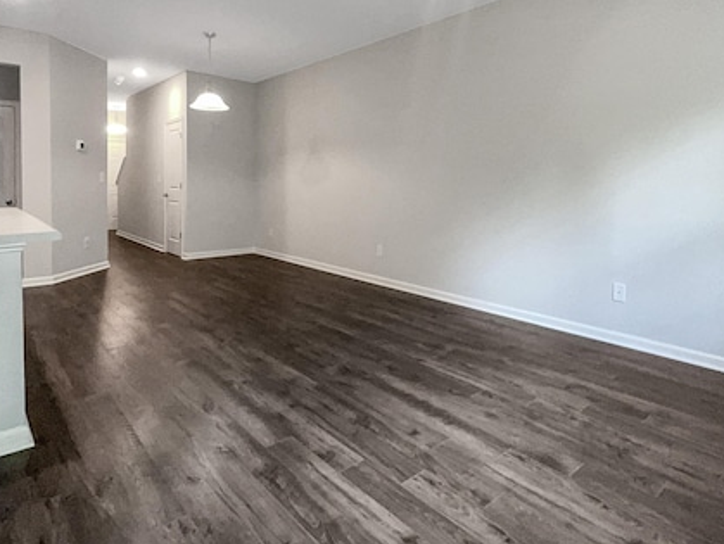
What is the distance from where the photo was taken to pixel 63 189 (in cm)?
466

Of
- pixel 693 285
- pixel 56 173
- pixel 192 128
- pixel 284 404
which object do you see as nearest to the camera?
pixel 284 404

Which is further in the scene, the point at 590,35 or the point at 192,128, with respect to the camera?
the point at 192,128

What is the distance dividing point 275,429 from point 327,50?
4.41 meters

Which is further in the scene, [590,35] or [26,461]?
[590,35]

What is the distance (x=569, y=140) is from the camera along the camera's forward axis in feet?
10.6

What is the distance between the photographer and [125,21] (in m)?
3.90

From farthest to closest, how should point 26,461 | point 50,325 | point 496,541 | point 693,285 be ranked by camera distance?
point 50,325 → point 693,285 → point 26,461 → point 496,541

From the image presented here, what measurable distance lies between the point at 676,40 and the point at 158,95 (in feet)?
22.3

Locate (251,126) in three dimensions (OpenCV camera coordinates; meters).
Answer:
(-1.75, -2.34, 6.54)

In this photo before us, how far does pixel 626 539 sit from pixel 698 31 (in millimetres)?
2907

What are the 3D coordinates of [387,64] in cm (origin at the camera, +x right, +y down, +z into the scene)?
(29, -231, 447)

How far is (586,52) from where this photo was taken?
3033mm

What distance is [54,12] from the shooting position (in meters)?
3.69

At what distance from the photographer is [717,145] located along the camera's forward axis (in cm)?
259

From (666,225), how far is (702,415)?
1229 millimetres

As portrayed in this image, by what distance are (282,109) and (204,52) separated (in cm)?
136

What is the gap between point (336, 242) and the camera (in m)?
5.48

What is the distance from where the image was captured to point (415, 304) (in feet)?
13.7

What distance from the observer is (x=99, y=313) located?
3690mm

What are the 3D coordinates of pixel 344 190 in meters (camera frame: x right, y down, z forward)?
(-0.21, -1.05, 5.24)

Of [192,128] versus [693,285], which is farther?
[192,128]

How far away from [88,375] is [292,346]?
1.22 meters
